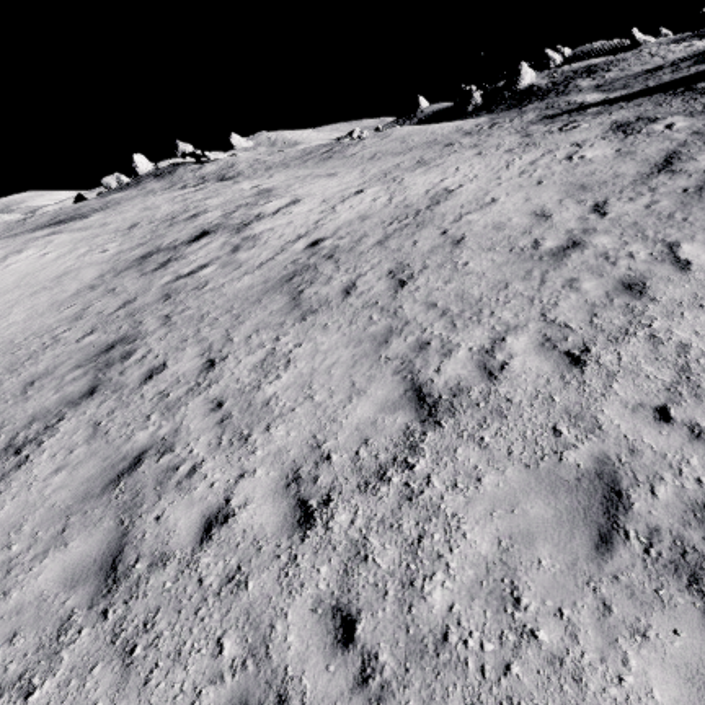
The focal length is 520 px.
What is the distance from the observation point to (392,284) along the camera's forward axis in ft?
34.8

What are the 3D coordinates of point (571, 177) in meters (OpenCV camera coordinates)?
(6.07, -4.92, 14.31)

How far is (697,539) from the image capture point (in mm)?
4864

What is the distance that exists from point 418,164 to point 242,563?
19465 mm

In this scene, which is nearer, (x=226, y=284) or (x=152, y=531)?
(x=152, y=531)

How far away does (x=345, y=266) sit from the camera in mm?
11989

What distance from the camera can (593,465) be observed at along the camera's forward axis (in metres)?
5.73

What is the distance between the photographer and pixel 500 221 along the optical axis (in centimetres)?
1246

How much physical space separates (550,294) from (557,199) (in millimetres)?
5227

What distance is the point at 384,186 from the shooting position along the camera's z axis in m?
18.6

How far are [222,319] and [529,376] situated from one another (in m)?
6.34

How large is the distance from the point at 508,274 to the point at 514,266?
37cm

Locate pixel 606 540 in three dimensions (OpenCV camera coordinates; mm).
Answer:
(2247, 1637, 5010)

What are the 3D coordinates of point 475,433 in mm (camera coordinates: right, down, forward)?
(1456, 920, 6474)

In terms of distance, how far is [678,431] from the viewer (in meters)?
5.89

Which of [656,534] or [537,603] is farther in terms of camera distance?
[656,534]

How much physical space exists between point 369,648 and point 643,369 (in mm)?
4722

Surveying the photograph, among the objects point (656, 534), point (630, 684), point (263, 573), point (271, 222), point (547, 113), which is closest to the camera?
point (630, 684)

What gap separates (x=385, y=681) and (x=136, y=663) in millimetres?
2231

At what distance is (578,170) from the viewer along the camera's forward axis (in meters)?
14.7

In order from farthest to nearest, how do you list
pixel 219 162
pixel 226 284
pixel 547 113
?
pixel 219 162 > pixel 547 113 > pixel 226 284

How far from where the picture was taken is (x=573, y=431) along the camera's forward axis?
20.3ft
